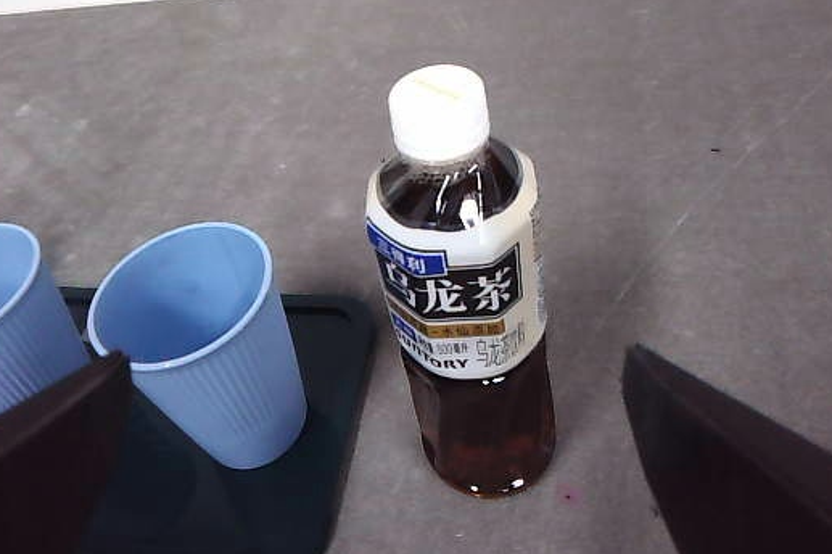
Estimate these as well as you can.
If you use the tray @ (x=182, y=514) as a reference, is the bottle @ (x=454, y=224) on the left or the right in the photo?
right
Straight-line check: does the white cap @ (x=436, y=103) lie more than 10 in from the fingertips? Return a boolean.
false
Is the tray @ (x=182, y=514) a place that the white cap @ (x=436, y=103) reaches by moving closer to the camera or farther from the camera?
farther
If the bottle @ (x=454, y=224) is the reference, is the tray @ (x=182, y=514) farther from the camera or closer?
farther
Considering only the vertical axis of the image, is the tray @ (x=182, y=514) down or up from the bottle @ (x=454, y=224)?
down
